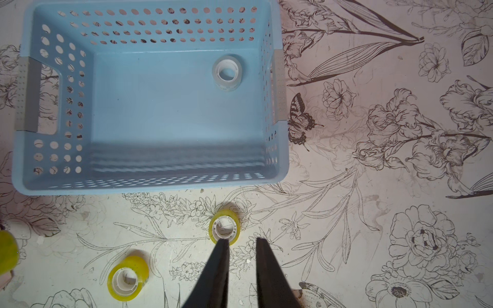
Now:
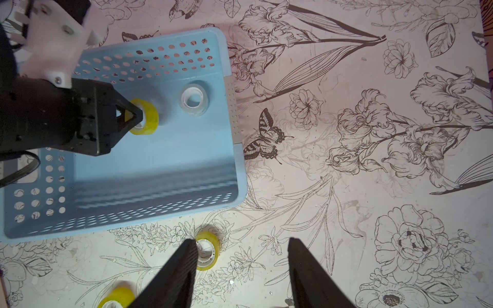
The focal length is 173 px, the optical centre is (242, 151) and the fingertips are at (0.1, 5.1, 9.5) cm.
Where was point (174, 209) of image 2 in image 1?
[198, 181]
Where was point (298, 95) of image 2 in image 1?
[332, 84]
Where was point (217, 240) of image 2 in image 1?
[237, 218]
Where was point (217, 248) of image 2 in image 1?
[238, 226]
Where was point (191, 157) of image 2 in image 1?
[219, 133]
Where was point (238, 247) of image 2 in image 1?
[258, 228]
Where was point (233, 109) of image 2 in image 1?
[282, 84]
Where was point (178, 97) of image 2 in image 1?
[212, 68]
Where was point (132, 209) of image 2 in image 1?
[152, 178]
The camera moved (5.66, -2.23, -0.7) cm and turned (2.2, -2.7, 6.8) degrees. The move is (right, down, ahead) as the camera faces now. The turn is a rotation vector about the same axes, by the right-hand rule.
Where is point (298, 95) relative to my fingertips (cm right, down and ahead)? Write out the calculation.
Match in image 1: (332, 84)
Lens distortion: small
With the camera's turn undone = (332, 84) rotated by (-2.2, 2.7, -6.8) degrees = (333, 79)
Disparity in x = 333 - 298 = 35 px
Pixels from centre = 333 - 242 = 91 px
Depth = (focal length * move right - pixels from centre * move ahead) / disparity = (173 * 5.66 - 91 * (-0.7)) / 35 = (979.18 - (-63.7)) / 35 = 1042.88 / 35 = 29.8 cm
Right of the camera: about 9.6 cm
Down from the camera: about -9.0 cm
Offset = (right, down, depth) - fingertips = (9.6, -9.0, 29.8) - (0.1, 5.1, 9.5) = (9.5, -14.1, 20.3) cm
Is that point where the fingertips would close? no
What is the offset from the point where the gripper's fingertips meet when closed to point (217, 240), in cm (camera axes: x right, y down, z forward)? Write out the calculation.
Match in image 1: (237, 218)
Lens distortion: small
With the camera's turn undone = (237, 218) rotated by (-2.2, 2.7, -6.8) degrees = (254, 225)
Disparity in x = 254 - 217 = 37 px
Pixels from centre = 254 - 242 = 12 px
Depth = (focal length * move right - pixels from centre * move ahead) / disparity = (173 * 5.66 - 12 * (-0.7)) / 37 = (979.18 - (-8.4)) / 37 = 987.58 / 37 = 26.7 cm
Right of the camera: about -3.9 cm
Down from the camera: about 12.8 cm
Offset = (right, down, depth) - fingertips = (-3.9, 12.8, 26.7) - (0.1, 5.1, 9.5) = (-4.0, 7.7, 17.2) cm
Is that point where the fingertips would close? no
